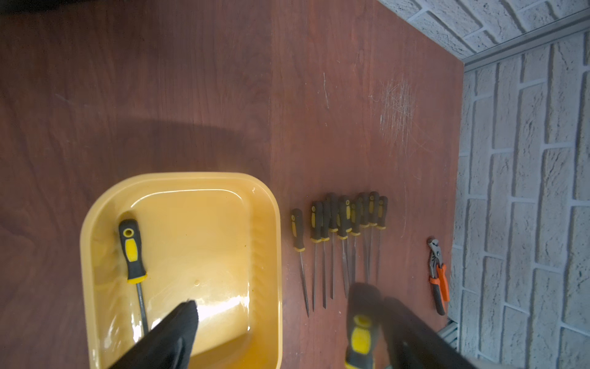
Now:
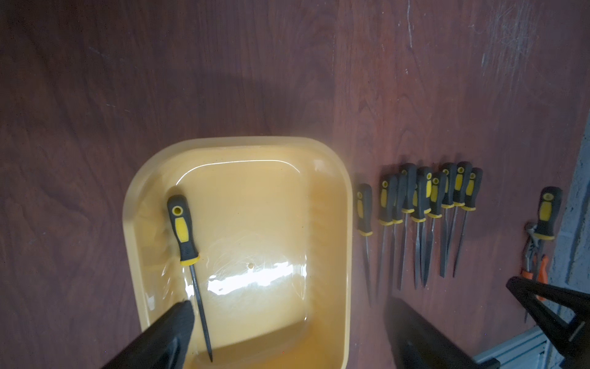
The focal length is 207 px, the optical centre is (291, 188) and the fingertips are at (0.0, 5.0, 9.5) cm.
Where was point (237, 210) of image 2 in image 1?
[186, 231]
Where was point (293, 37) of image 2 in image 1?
[237, 96]
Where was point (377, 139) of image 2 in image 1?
[306, 174]
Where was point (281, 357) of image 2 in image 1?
out of view
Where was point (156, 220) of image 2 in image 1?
[106, 242]
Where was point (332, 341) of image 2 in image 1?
[270, 350]
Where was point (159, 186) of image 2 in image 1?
[111, 211]
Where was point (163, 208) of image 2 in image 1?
[114, 230]
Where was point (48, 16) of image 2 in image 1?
[19, 69]
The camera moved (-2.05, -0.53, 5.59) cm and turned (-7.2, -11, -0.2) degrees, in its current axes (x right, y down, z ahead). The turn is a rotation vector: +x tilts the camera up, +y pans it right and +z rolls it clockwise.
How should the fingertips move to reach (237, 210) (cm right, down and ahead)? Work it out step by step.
In image 1: (186, 231)
Lens distortion: small
Corrected for the turn = (186, 231) rotated by (7.2, 11, 0.2) degrees = (233, 202)
Disparity in y = 202 − 210 = -8 px, too small to triangulate
Depth by eye ≈ 21.0 cm
Right of the camera ≈ -5.4 cm
Down from the camera ≈ 2.0 cm
From the fingertips = (right, down, depth) − fingertips = (-5.4, 2.0, 21.0) − (0.0, 5.0, 9.5) = (-5.4, -3.0, 11.5) cm
Between the fingers? no
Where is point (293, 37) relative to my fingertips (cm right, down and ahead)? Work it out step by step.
In image 1: (237, 96)
Lens distortion: small
Corrected for the turn = (237, 96) rotated by (7.2, 11, 0.2) degrees = (276, 66)
Disparity in y = 66 − 37 = 29 px
Pixels from centre = 66 − 188 = -122 px
Depth = (focal length × move down − pixels from centre × move ahead) ÷ disparity = (207 × (-0.53) − (-122) × 5.59) ÷ 29 = (-109.71 − (-681.98)) ÷ 29 = 572.27 ÷ 29 = 19.7 cm
Right of the camera ≈ 0.3 cm
Down from the camera ≈ -13.5 cm
From the fingertips = (right, down, depth) − fingertips = (0.3, -13.5, 19.7) − (0.0, 5.0, 9.5) = (0.3, -18.5, 10.2) cm
Between the fingers? no
